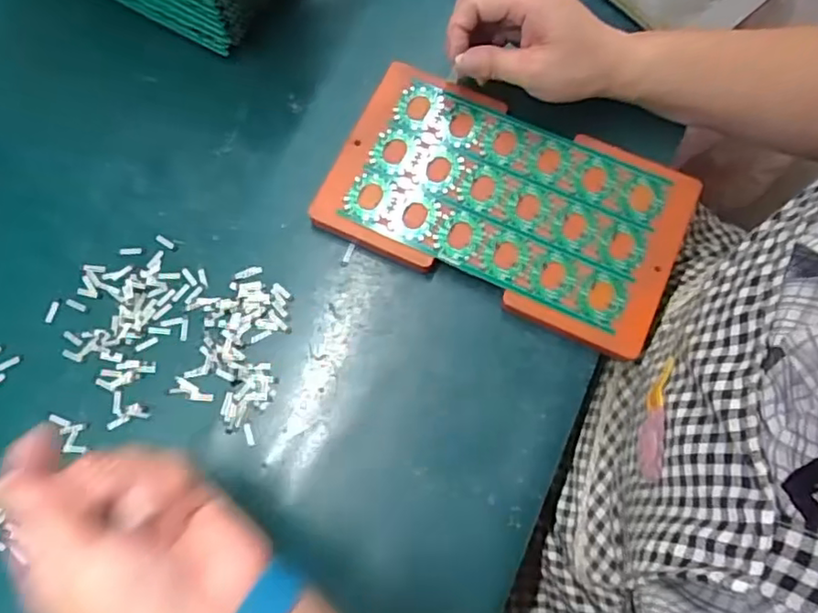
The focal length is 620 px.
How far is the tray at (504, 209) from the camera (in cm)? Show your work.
Endpoints: (350, 134), (671, 274)
Real span: about 24.4 cm
Span in pixels = sqrt((671 - 350)^2 + (274 - 134)^2) = 350 px
Distance = focal length * real span / span in pixels = 620 * 24.4 / 350 = 43.2 cm
